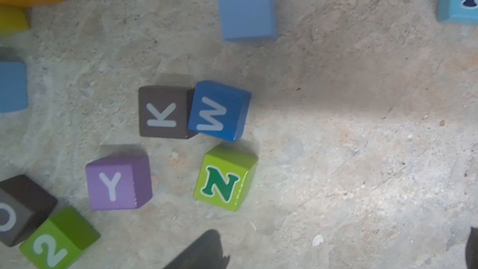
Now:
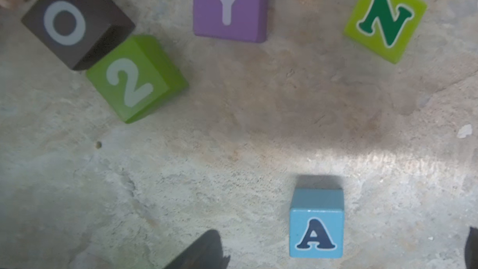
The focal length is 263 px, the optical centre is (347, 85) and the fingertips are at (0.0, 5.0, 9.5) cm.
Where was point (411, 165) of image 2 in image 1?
out of view
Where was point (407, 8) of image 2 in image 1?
[234, 174]
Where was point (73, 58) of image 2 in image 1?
[9, 239]
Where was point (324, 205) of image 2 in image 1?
out of view
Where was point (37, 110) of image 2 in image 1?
out of view
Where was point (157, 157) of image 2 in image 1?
out of view
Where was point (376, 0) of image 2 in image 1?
[210, 173]
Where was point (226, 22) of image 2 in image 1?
[112, 199]
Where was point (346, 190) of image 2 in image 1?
out of view
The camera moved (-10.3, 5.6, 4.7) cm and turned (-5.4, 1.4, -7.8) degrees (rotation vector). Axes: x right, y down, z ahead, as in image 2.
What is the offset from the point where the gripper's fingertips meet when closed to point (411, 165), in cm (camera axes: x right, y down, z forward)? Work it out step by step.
Same point in image 1: out of view, so can't triangulate
Estimated depth: about 15.0 cm
Right of the camera: about 3.6 cm
Down from the camera: about 4.2 cm
Offset = (right, down, depth) - fingertips = (3.6, 4.2, 15.0) - (0.0, 5.0, 9.5) = (3.6, -0.8, 5.5) cm
Would the fingertips close on that exact spot? no
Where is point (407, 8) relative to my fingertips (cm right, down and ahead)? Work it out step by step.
Same point in image 1: (234, 174)
Lens distortion: small
With the camera's turn undone = (234, 174) rotated by (5.4, -1.4, 7.8) degrees = (220, 132)
Disparity in x = 220 - 407 = -187 px
Pixels from centre = 220 - 347 = -127 px
Depth = (focal length * move right - pixels from centre * move ahead) / disparity = (263 * (-10.3) - (-127) * 4.7) / (-187) = (-2708.9 - (-596.9)) / (-187) = -2112 / (-187) = 11.3 cm
Right of the camera: about 2.6 cm
Down from the camera: about -3.1 cm
Offset = (right, down, depth) - fingertips = (2.6, -3.1, 11.3) - (0.0, 5.0, 9.5) = (2.6, -8.1, 1.8) cm
Would the fingertips close on that exact spot? no
